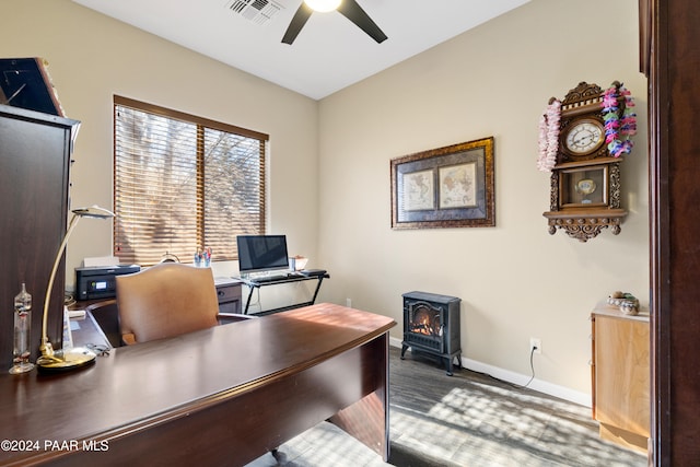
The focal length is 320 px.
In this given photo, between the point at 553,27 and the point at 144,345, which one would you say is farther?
the point at 553,27

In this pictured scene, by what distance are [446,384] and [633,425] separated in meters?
1.17

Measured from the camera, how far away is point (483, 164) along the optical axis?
2814mm

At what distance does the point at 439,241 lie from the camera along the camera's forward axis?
315cm

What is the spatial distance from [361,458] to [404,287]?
73.7 inches

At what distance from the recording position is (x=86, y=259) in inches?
103

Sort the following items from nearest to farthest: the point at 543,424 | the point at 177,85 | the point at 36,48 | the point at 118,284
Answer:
1. the point at 118,284
2. the point at 543,424
3. the point at 36,48
4. the point at 177,85

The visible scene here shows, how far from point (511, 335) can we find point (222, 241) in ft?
9.94

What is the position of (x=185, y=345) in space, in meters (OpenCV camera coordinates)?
(-0.68, 0.46, 1.31)

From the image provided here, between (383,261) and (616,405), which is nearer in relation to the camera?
(616,405)

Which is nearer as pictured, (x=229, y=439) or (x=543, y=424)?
(x=229, y=439)

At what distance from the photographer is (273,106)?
13.1ft

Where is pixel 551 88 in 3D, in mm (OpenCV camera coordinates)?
(1563, -1127, 2453)

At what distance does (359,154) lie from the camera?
3918 mm

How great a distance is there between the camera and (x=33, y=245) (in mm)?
1002

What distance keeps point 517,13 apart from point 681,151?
9.24 feet

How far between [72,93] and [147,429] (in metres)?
3.01

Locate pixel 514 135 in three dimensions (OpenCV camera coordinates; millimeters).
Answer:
(1372, -820, 2639)

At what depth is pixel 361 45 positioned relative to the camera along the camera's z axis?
10.4 feet

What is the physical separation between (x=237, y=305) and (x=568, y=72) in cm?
341

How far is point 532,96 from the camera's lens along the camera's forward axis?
8.36 feet

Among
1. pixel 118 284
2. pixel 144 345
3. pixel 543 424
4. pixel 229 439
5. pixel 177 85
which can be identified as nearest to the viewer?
pixel 229 439

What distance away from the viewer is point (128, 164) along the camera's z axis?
9.66ft
